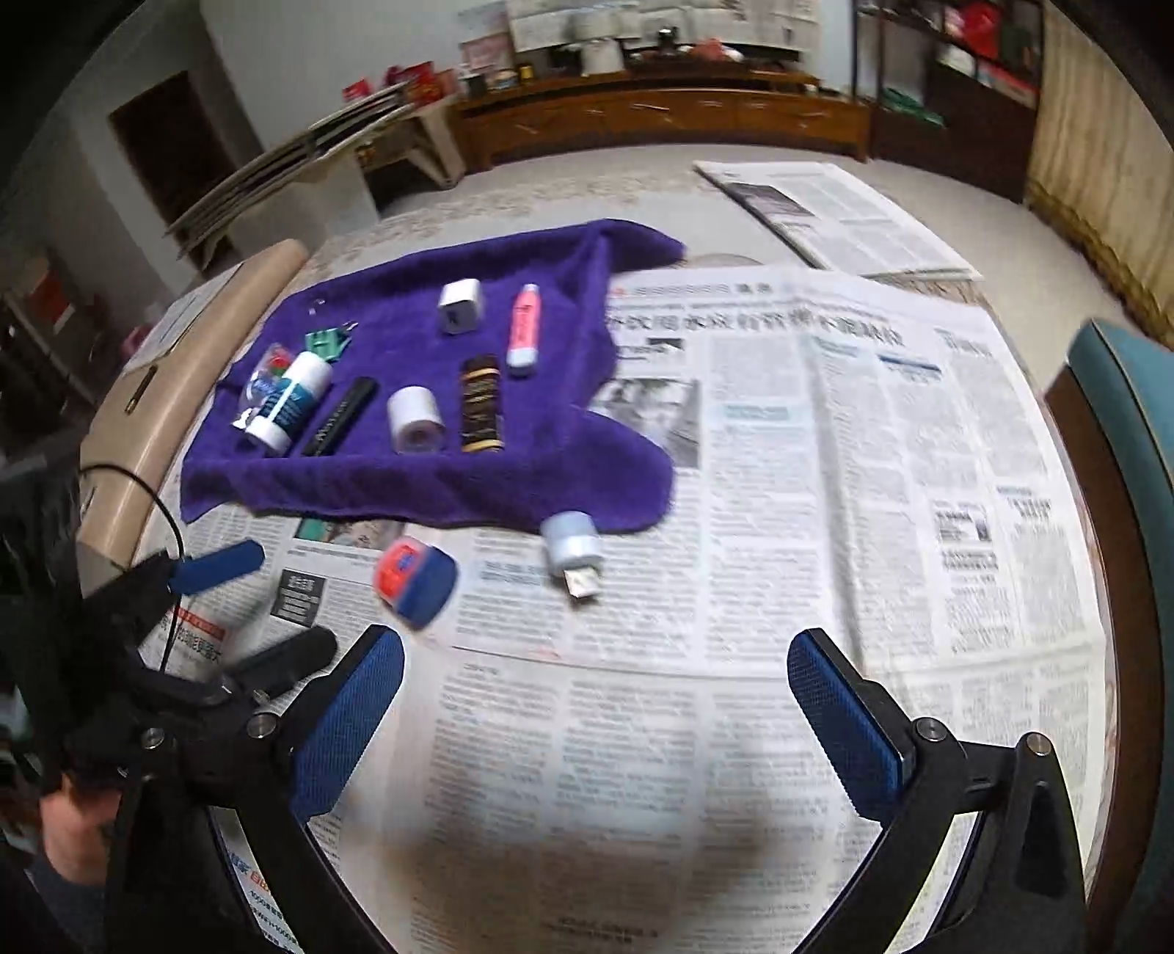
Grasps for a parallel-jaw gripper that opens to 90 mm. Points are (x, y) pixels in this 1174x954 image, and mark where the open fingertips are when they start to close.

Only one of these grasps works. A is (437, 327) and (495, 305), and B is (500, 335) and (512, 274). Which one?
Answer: A

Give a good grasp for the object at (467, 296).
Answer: [[434, 323], [498, 304]]

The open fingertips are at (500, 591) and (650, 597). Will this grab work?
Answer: No

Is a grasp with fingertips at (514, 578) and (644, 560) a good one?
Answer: Yes

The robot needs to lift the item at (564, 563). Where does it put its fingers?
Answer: [[529, 574], [626, 543]]

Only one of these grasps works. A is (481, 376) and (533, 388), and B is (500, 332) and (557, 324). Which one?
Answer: B

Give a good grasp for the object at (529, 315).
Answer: [[502, 333], [555, 324]]

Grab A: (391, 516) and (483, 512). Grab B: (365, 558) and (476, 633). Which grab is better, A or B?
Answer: B

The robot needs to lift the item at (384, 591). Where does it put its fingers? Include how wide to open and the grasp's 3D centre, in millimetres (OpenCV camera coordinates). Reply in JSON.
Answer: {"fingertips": [[369, 589], [475, 592]], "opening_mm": 60, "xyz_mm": [-84, 42, 200]}

